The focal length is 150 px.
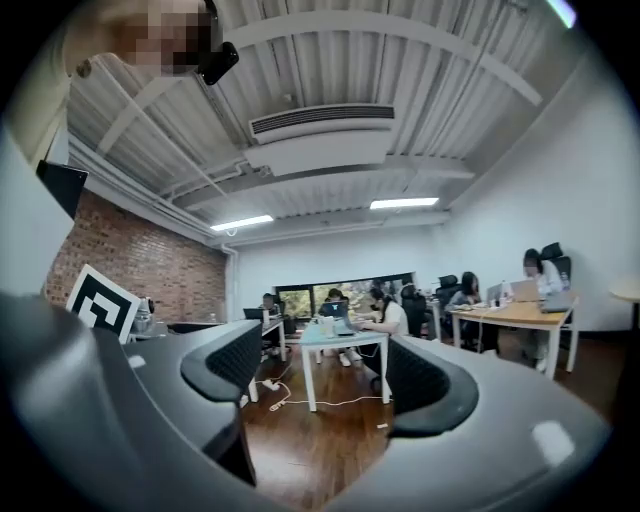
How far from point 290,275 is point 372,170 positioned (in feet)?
9.159

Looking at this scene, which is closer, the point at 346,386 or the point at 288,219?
the point at 346,386

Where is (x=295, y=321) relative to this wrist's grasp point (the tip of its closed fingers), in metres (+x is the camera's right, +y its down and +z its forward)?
(-0.661, 1.729, 3.348)

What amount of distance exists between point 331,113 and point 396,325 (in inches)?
76.65

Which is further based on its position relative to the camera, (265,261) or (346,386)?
(265,261)

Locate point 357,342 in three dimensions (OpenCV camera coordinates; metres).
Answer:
(0.293, 0.786, 1.128)

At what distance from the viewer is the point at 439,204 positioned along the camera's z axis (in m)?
2.732

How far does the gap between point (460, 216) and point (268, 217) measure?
3.571 meters

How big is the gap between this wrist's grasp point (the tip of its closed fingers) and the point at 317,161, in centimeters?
178.9

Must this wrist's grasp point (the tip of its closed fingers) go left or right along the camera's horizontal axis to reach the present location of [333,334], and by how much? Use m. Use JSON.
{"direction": "right", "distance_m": 0.103}

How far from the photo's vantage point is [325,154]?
146.8 cm

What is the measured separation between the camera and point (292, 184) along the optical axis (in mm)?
1938

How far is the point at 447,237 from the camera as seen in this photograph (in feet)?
9.212

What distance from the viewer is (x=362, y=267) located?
3451 millimetres

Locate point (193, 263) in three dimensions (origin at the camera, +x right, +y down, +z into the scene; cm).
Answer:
(-268.8, 30.0, 255.7)

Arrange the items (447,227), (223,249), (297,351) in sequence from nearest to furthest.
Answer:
(297,351), (447,227), (223,249)

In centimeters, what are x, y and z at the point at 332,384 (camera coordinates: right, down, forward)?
(11.6, 159.8, 141.7)

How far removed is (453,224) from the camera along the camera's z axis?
2.562 meters

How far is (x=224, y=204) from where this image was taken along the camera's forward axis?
8.517ft

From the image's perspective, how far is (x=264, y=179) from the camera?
189.5cm

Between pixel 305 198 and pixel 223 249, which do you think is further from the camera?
pixel 223 249

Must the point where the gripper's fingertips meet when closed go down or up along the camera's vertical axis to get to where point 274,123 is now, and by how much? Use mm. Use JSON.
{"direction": "up", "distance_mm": 1170}

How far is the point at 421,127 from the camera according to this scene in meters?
1.274

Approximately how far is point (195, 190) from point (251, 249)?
6.590 feet

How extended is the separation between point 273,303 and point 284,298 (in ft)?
3.542

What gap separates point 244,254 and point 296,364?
291.1 cm

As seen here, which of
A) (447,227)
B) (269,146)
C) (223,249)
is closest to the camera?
(269,146)
